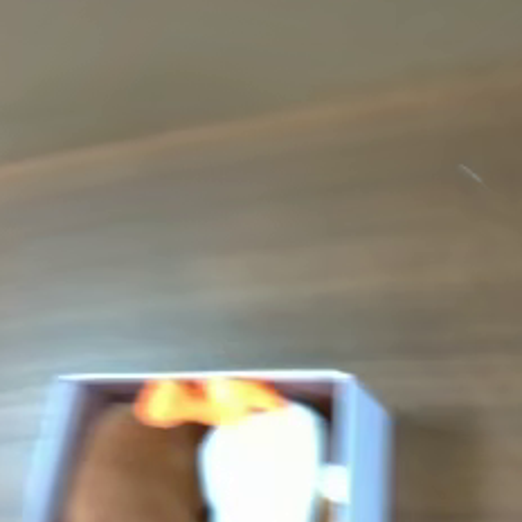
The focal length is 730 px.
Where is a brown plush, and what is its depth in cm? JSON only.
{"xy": [133, 500], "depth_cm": 42.4}
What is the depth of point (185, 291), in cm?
58.1
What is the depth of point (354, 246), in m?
0.545
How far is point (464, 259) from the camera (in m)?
0.508
